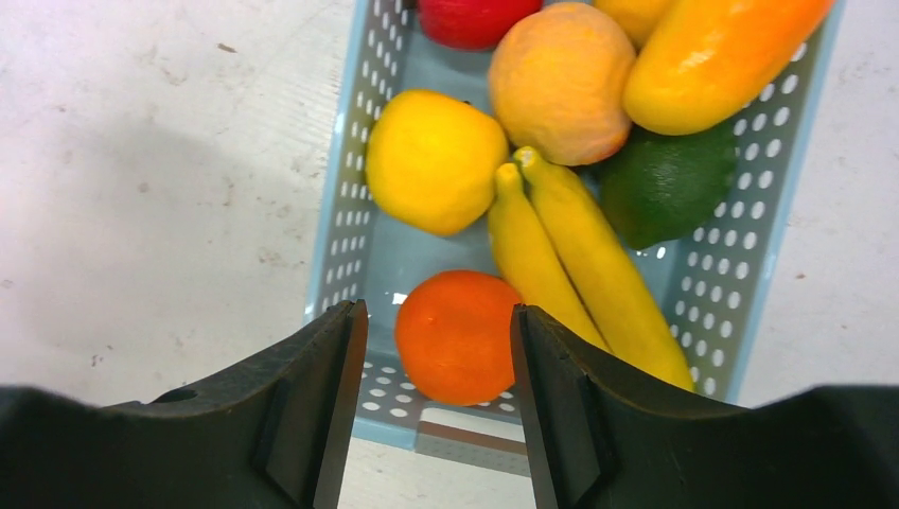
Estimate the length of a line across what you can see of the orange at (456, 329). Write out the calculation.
Real size ≈ 7.1 cm
Opposite edges: (450, 404), (461, 269)
Size in pixels = √((461 - 450)² + (404 - 269)²) = 135 px
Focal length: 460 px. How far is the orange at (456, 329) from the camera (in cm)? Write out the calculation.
Depth = focal length · real size / size in pixels = 460 · 7.1 / 135 = 24.2 cm
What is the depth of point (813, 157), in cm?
27.8
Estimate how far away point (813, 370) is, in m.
0.290
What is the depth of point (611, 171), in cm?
24.1
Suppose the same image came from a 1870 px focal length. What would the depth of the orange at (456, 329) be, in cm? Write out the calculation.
Depth = focal length · real size / size in pixels = 1870 · 7.1 / 135 = 98.3 cm
